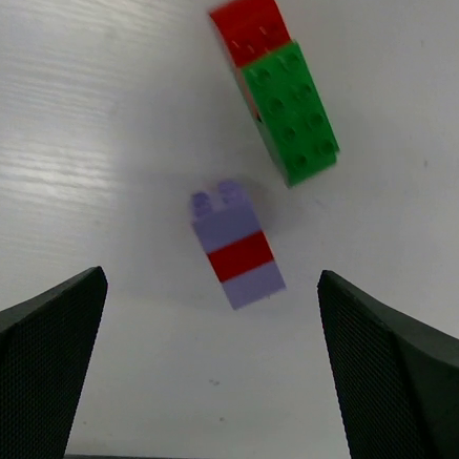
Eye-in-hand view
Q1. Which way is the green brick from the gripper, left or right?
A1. right

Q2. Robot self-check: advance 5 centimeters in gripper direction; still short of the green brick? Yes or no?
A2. yes

